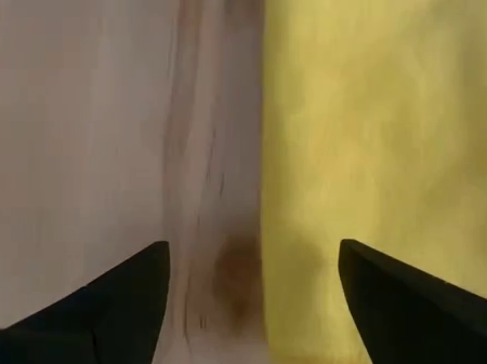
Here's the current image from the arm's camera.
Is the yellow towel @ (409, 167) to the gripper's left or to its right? right
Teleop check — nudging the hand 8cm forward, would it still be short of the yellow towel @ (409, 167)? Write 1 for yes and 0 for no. 0
